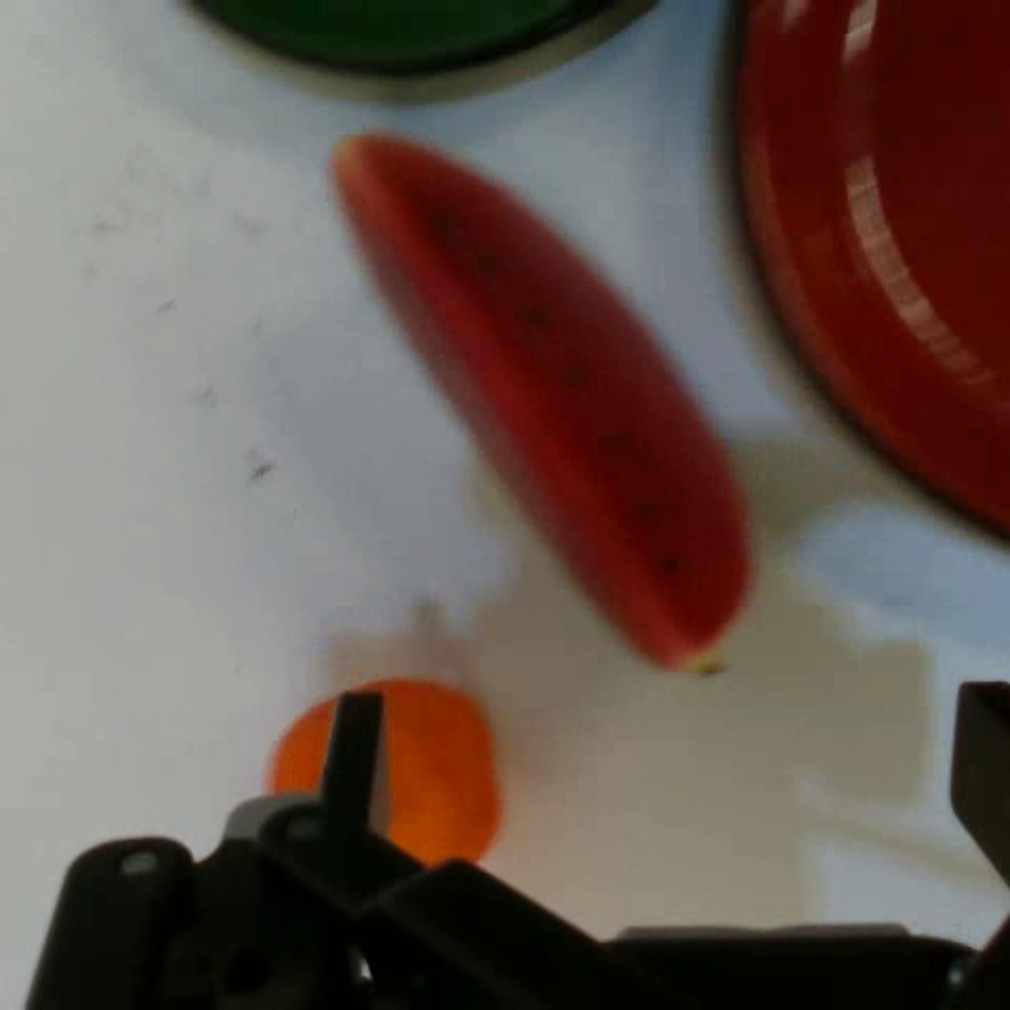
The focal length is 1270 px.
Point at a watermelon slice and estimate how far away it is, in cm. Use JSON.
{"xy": [562, 384], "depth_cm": 30.3}
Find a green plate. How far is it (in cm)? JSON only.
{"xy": [367, 36], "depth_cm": 35.7}
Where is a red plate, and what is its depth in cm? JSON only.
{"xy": [922, 137], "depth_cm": 33.4}
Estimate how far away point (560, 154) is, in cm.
36.7
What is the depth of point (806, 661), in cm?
34.7
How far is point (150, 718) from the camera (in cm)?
41.0
